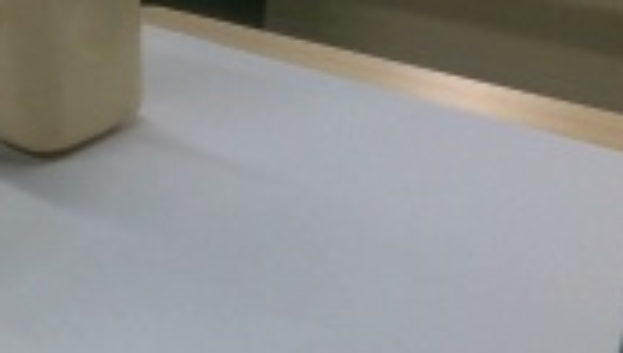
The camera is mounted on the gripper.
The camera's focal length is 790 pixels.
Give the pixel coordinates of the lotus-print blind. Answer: No lotus-print blind in view, so I can't say.
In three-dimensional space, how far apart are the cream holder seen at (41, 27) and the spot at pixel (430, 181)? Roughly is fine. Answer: Looks like 8 in.
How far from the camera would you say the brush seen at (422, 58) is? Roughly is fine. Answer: The camera can't see the brush from here.
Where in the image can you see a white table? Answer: (268, 286)
